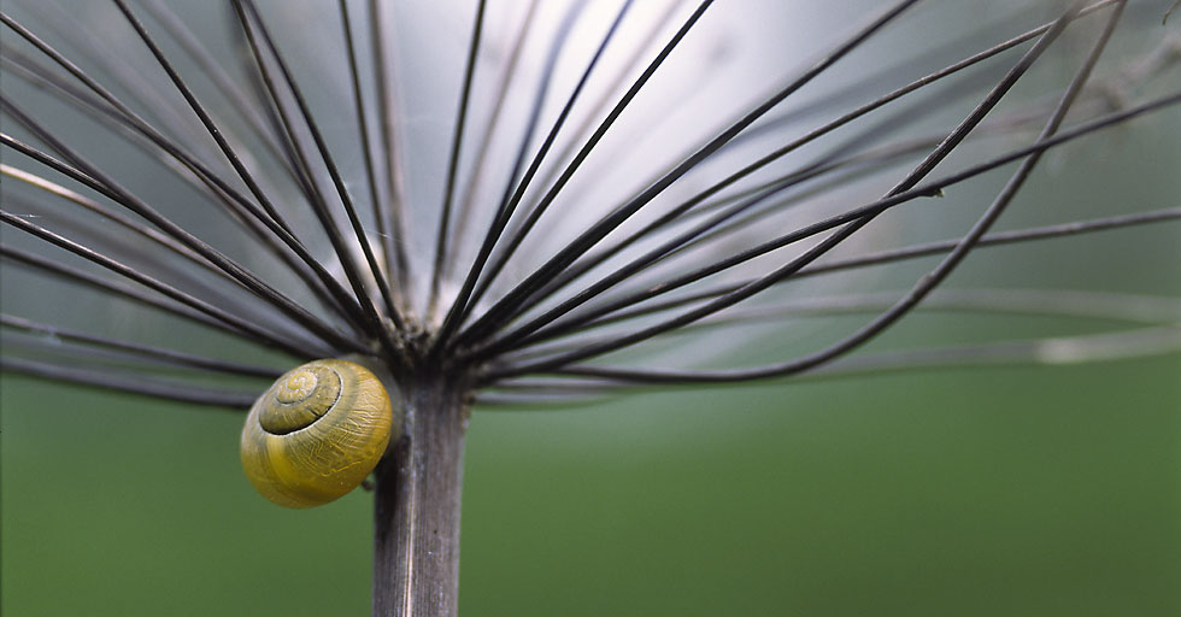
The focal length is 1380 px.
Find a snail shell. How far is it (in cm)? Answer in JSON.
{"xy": [317, 433], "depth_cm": 15.1}
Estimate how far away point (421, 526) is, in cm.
16.3
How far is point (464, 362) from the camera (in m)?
0.168
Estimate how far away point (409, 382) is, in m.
0.168
